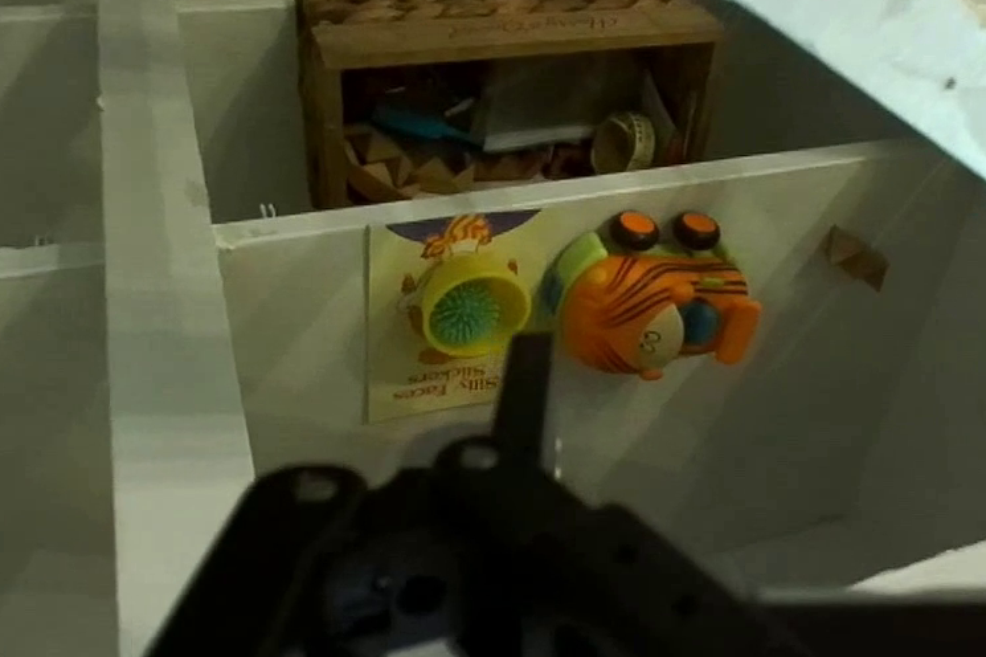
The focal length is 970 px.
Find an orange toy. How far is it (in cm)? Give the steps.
Pixel: (646, 300)
Edges: (564, 345), (732, 259)
Apparent span = √((732 - 564)² + (345 - 259)²) = 189 px
True span ≈ 11.0 cm
Distance = focal length · true span / apparent span = 970 · 11.0 / 189 = 56.5 cm
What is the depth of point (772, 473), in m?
0.772
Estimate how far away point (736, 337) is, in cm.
57.0
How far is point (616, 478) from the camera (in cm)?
69.6
